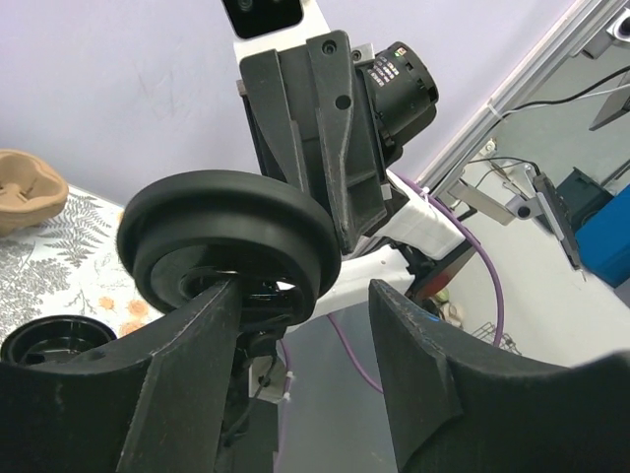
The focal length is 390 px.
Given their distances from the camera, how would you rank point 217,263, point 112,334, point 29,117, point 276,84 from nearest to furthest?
point 217,263 < point 276,84 < point 112,334 < point 29,117

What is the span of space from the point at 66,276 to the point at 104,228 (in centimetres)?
11.6

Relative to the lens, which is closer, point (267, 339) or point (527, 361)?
point (527, 361)

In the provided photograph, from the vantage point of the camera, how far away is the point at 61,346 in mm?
362

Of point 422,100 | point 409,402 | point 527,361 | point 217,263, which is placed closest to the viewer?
point 527,361

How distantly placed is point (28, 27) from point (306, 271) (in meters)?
0.605

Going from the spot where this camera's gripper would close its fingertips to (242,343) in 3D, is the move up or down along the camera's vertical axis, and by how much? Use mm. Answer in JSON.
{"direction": "down", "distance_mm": 104}

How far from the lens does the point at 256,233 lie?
0.124m

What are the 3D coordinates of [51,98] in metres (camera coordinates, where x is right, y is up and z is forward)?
(-0.379, 0.210, 0.565)

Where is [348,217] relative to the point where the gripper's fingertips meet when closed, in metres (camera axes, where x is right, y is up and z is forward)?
(0.018, 0.027, 0.006)

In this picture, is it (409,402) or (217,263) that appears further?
(217,263)

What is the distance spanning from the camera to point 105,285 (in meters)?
0.515

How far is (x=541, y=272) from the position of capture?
6.715 feet

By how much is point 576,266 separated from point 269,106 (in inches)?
23.36

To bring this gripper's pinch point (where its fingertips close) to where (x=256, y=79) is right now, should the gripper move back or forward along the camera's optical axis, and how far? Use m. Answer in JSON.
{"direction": "forward", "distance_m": 0.053}

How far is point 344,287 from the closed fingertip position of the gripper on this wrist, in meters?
0.344

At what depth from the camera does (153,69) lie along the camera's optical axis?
0.560 meters

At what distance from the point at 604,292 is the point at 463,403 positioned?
2.216m

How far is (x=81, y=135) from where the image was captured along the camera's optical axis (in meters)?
0.605

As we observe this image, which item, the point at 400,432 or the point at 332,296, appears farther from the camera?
the point at 332,296

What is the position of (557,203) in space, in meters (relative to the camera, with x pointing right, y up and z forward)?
(0.391, 0.057, 0.597)

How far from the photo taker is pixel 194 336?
9.0 centimetres

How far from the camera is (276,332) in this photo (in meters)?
0.456

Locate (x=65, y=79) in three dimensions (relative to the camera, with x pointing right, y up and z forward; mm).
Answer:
(-351, 233, 553)

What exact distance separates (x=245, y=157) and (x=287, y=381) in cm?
37.3

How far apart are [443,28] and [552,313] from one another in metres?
1.883

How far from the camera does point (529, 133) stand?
88.33 inches
